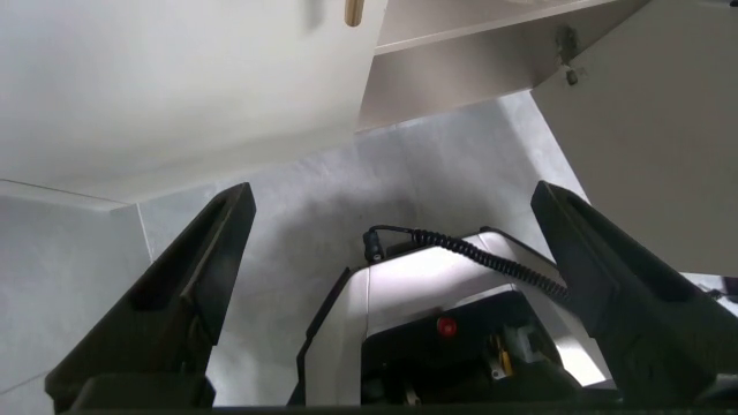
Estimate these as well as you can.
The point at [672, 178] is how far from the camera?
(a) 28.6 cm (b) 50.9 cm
b
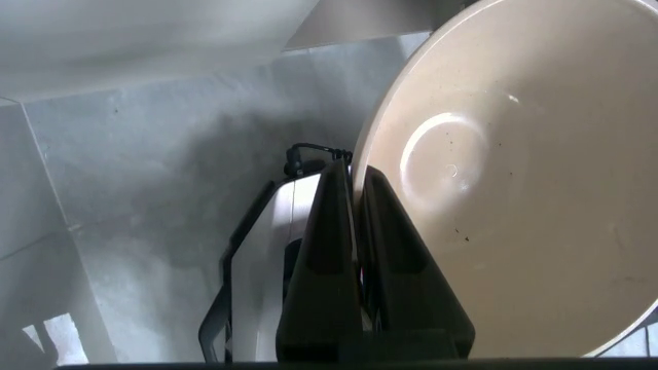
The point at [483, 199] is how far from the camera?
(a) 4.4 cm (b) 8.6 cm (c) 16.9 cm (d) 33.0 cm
c
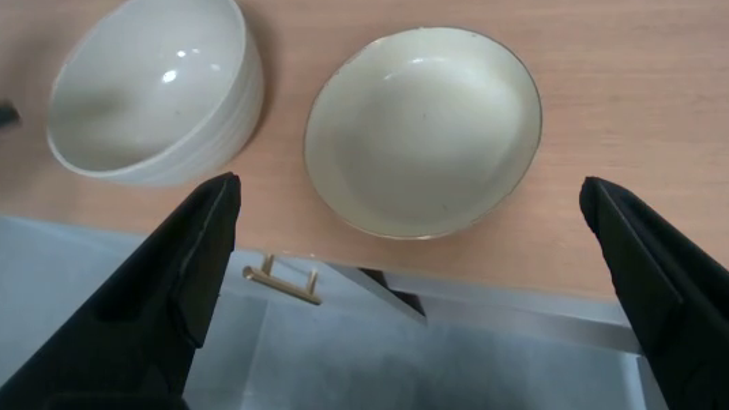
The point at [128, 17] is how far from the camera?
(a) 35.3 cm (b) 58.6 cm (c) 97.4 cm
a
